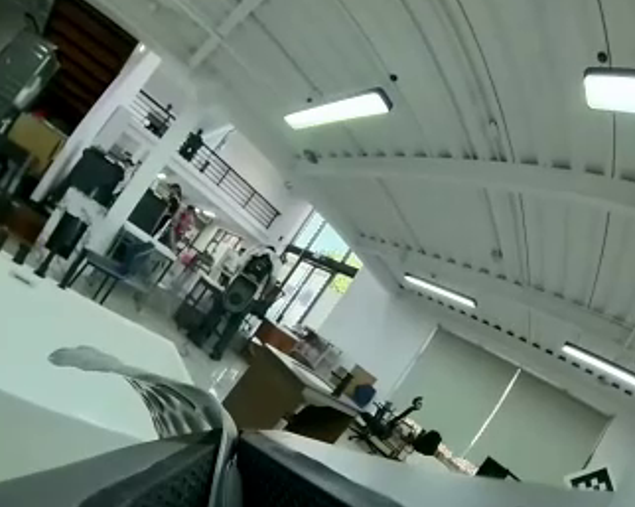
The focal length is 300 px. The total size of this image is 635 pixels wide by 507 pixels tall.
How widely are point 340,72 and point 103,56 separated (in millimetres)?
3074

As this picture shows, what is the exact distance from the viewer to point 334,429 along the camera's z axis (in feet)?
6.639

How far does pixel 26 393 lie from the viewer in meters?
0.347

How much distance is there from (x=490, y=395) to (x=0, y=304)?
19.726ft

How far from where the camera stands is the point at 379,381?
528.5 cm

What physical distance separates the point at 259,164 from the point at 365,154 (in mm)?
2772

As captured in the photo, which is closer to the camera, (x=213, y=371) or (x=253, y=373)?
(x=253, y=373)

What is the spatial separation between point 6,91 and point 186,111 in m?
2.035

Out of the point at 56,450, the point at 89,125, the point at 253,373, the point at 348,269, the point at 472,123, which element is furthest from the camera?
the point at 348,269

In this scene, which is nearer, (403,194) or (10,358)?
(10,358)

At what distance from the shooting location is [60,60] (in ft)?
8.754

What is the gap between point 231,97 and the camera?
3356mm

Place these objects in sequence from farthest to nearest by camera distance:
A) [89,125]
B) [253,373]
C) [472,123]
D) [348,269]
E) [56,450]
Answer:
[348,269] > [89,125] > [472,123] > [253,373] > [56,450]

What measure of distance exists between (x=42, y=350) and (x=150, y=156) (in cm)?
292.6

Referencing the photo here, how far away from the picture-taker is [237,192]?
17.391ft

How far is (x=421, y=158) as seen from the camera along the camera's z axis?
2.723 metres

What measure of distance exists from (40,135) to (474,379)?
23.076 feet

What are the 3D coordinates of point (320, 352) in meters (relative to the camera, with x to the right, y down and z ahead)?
(0.103, 1.832, 5.445)

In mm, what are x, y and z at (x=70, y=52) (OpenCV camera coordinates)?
(-2972, -2802, 2624)

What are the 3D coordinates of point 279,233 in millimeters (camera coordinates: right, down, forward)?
(-689, -367, 5433)

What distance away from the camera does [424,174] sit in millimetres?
2637

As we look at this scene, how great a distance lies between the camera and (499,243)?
3.104 metres

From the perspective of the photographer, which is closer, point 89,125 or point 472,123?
point 472,123
